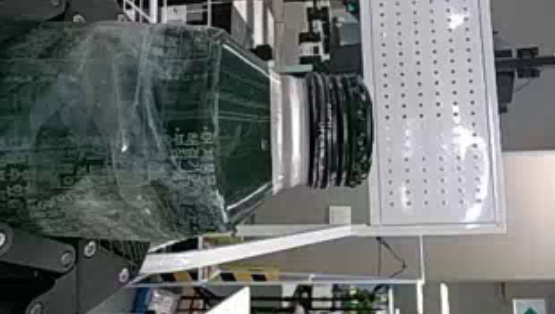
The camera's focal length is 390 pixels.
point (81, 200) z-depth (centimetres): 9.4
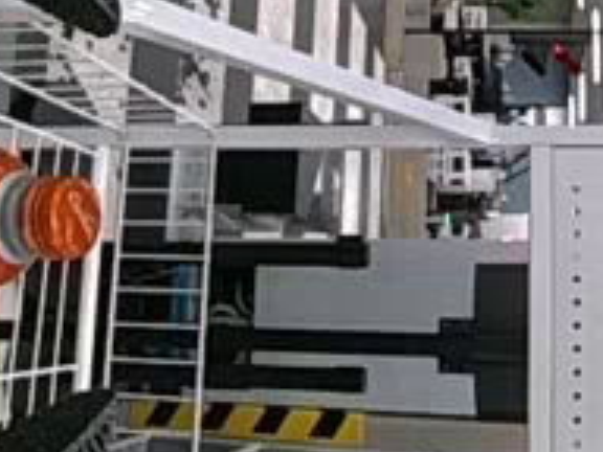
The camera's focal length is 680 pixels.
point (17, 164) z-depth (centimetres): 33.6
